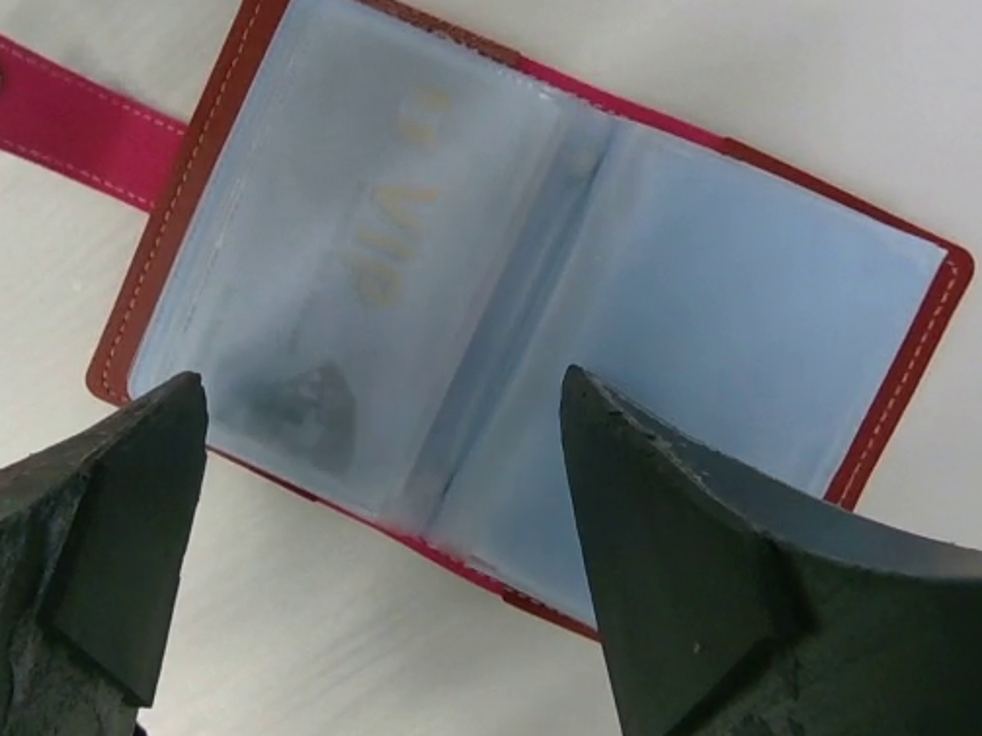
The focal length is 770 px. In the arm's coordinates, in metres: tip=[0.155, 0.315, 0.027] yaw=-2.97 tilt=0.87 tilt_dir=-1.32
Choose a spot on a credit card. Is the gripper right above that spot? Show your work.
Credit card: pixel (348, 270)
Where the gripper would land: (389, 383)
Gap right in the image ≈ -0.009 m
Gap up in the image ≈ 0.024 m
Image right, in the arm's axes = (cos(yaw), sin(yaw)) = (cos(-2.97), sin(-2.97)) = (-0.985, -0.171)
Image up, in the arm's axes = (-sin(yaw), cos(yaw)) = (0.171, -0.985)
Move = gap right · image right + gap up · image up = -0.009 · (-0.985, -0.171) + 0.024 · (0.171, -0.985) = (0.013, -0.022) m
Goal = tip + move = (0.155, 0.315) + (0.013, -0.022) = (0.168, 0.293) m
Length of the move = √(0.013² + (-0.022)²) = 0.026 m
Lined up (within 0.02 m)? 0.026 ≥ 0.02, so no
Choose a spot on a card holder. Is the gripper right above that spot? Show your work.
Card holder: pixel (522, 301)
Where the gripper would land: (389, 383)
Gap right in the image ≈ 0.026 m
Gap up in the image ≈ 0.018 m
Image right, in the arm's axes = (cos(yaw), sin(yaw)) = (cos(-2.97), sin(-2.97)) = (-0.985, -0.171)
Image up, in the arm's axes = (-sin(yaw), cos(yaw)) = (0.171, -0.985)
Move = gap right · image right + gap up · image up = 0.026 · (-0.985, -0.171) + 0.018 · (0.171, -0.985) = (-0.023, -0.022) m
Goal = tip + move = (0.155, 0.315) + (-0.023, -0.022) = (0.132, 0.293) m
Length of the move = √((-0.023)² + (-0.022)²) = 0.032 m
Lined up (within 0.02 m)? 0.032 ≥ 0.02, so no
